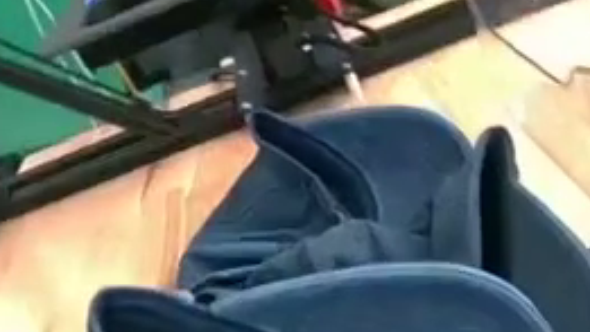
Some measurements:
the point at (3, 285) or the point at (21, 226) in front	point at (3, 285)
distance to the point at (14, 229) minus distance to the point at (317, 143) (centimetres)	23.1
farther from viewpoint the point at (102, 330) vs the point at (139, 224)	point at (139, 224)
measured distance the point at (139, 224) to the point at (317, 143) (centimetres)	21.7
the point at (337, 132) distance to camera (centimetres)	53.0
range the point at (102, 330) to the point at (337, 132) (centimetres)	27.6
